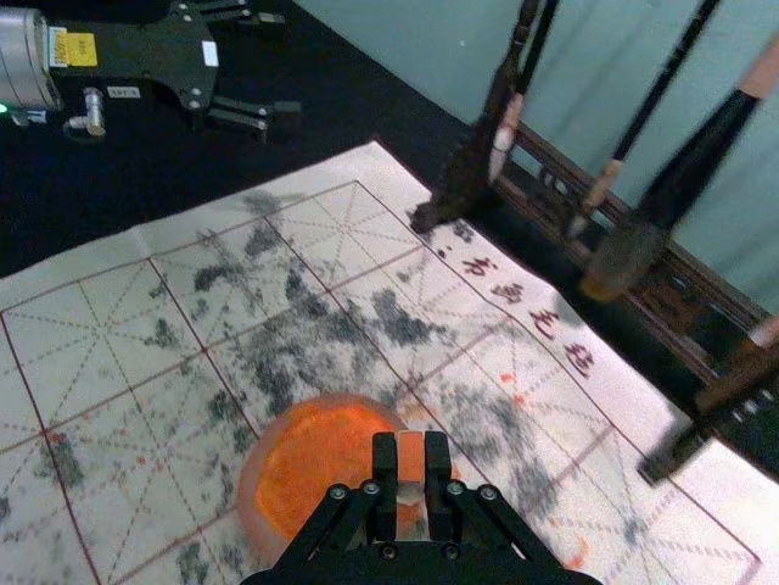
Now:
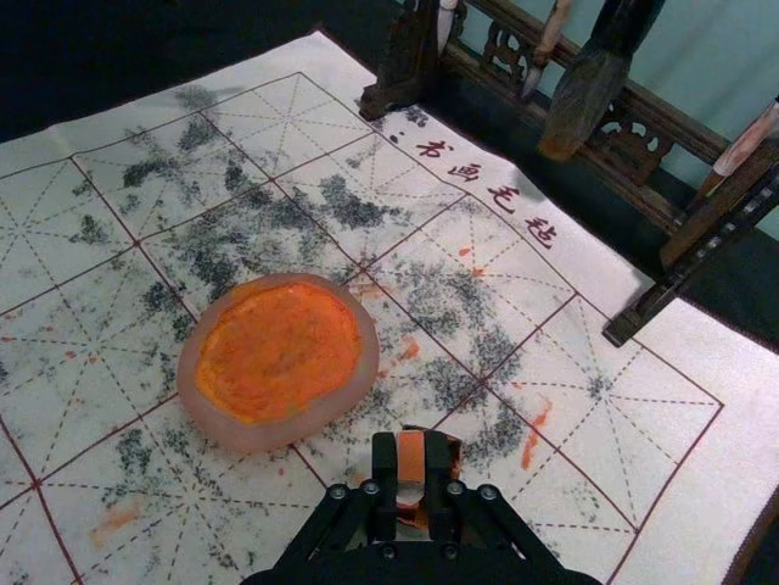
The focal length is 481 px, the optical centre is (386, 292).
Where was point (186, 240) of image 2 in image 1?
[249, 349]
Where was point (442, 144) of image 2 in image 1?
[486, 262]
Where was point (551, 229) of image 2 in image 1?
[589, 357]
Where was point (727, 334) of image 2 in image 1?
[763, 482]
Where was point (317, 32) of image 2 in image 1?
[373, 142]
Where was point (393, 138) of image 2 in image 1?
[441, 253]
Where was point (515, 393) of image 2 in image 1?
[552, 531]
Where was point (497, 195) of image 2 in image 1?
[538, 319]
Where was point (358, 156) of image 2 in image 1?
[408, 270]
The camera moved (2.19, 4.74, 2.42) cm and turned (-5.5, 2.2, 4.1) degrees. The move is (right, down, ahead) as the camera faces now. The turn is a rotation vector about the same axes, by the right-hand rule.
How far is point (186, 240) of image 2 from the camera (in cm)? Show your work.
Match in image 1: (249, 349)
Lens distortion: small
Corrected for the turn = (249, 349) rotated by (5.5, -2.2, -4.1) degrees = (233, 313)
Disparity in y = 313 - 240 = 73 px
Pixels from centre = 313 - 292 = 21 px
Depth = (focal length * move down - pixels from centre * move ahead) / disparity = (481 * 4.74 - 21 * 2.42) / 73 = (2279.94 - 50.82) / 73 = 2229.12 / 73 = 30.5 cm
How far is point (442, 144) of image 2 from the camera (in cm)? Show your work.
Match in image 1: (486, 262)
Lens distortion: small
Corrected for the turn = (486, 262) rotated by (5.5, -2.2, -4.1) degrees = (464, 209)
Disparity in y = 209 - 144 = 65 px
Pixels from centre = 209 - 292 = -83 px
Depth = (focal length * move down - pixels from centre * move ahead) / disparity = (481 * 4.74 - (-83) * 2.42) / 65 = (2279.94 - (-200.86)) / 65 = 2480.8 / 65 = 38.2 cm
